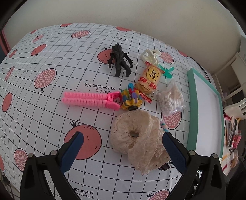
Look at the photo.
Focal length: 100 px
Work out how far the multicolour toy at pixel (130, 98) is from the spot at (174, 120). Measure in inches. 5.0
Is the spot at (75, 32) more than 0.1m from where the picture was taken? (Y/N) Y
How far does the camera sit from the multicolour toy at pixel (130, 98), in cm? 17.5
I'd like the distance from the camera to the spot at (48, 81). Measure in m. 0.173
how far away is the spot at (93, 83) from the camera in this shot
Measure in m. 0.192
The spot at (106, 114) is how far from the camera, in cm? 17.4
